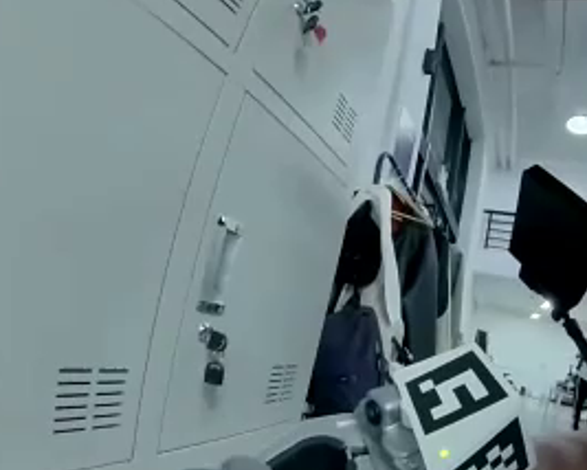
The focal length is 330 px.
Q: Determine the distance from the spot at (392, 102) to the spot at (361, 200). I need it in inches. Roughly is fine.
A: 41 inches
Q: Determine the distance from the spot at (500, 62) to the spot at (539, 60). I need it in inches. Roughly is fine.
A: 20 inches
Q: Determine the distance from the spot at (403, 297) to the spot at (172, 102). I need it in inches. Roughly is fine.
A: 44 inches
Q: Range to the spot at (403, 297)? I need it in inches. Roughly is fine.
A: 48 inches
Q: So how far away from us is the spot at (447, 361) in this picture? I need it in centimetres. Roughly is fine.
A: 20 centimetres
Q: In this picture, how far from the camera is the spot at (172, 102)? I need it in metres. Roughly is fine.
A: 0.31 metres
